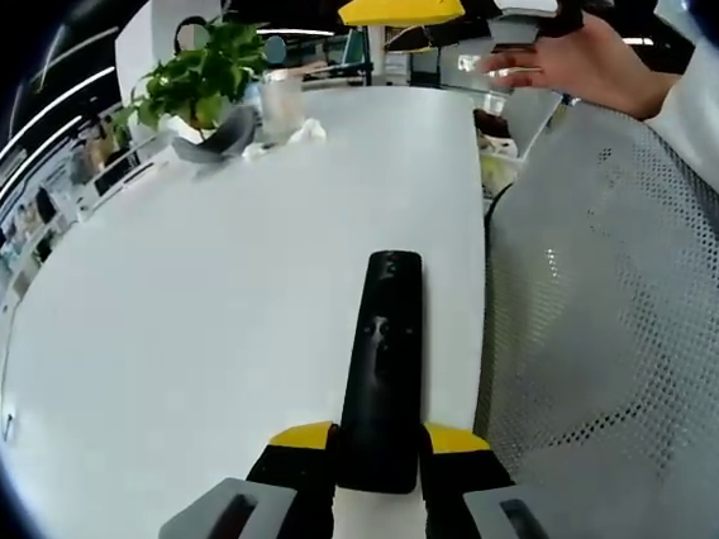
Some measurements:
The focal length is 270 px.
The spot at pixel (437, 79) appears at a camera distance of 472 cm.
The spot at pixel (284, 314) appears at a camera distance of 17 cm.
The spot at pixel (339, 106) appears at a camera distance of 68 cm.
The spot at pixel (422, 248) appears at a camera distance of 21 cm.
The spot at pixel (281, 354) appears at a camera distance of 15 cm.
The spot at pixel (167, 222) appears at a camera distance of 30 cm.
